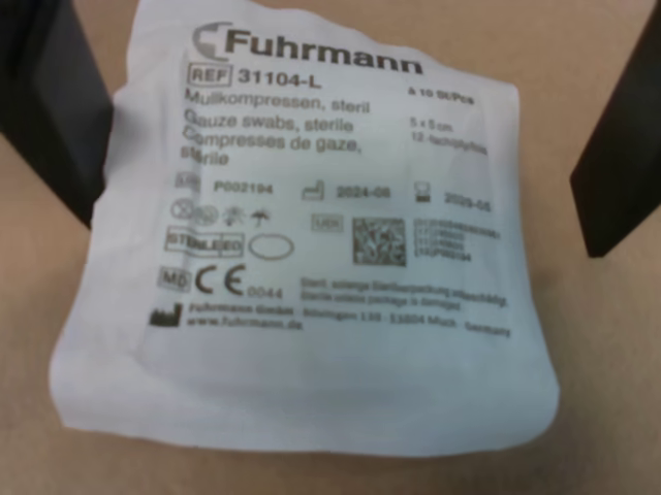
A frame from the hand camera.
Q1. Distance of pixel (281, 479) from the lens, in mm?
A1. 109 millimeters

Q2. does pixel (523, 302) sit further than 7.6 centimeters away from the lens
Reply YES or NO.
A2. YES

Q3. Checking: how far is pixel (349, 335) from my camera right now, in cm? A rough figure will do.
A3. 9 centimeters

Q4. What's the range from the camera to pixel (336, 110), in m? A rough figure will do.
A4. 0.10 meters

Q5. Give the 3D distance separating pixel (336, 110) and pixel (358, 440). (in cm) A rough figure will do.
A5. 5 centimeters

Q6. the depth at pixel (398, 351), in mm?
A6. 92 millimeters

